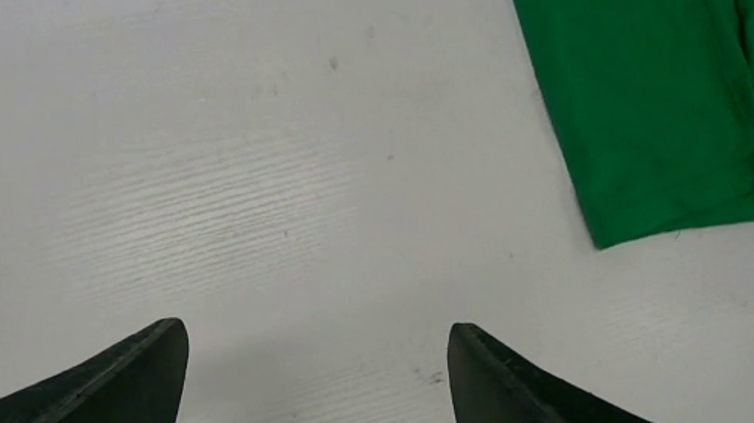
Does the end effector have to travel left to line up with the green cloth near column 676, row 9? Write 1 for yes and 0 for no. 0
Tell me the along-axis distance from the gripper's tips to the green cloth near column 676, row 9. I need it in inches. 11.2
